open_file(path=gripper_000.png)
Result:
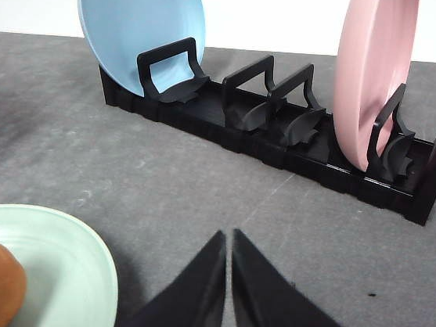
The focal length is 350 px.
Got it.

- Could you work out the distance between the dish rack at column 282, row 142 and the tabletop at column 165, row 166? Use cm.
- About 12.3cm
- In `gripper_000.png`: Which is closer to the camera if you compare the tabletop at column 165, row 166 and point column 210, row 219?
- Point column 210, row 219
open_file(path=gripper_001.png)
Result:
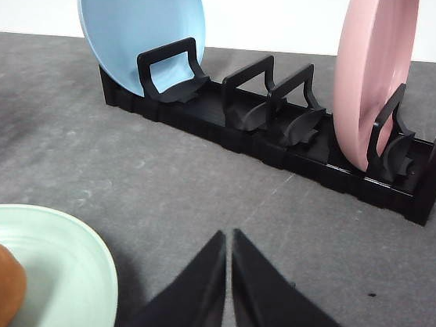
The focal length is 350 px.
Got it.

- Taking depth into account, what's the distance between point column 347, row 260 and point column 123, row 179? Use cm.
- About 21.4cm
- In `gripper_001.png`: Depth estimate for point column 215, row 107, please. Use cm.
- About 47.0cm
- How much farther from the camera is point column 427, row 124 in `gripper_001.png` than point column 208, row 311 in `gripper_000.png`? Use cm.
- 36.9cm
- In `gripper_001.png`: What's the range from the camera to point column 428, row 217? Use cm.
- About 30.6cm
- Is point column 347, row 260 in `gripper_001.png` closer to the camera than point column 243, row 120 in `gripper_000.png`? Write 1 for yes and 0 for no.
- 1
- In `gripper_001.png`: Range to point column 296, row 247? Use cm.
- About 27.7cm
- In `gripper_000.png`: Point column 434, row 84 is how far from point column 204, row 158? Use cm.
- About 41.7cm
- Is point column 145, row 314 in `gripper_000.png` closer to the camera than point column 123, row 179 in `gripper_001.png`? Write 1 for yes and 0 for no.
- 1
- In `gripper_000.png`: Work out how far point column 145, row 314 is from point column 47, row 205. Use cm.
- About 27.5cm
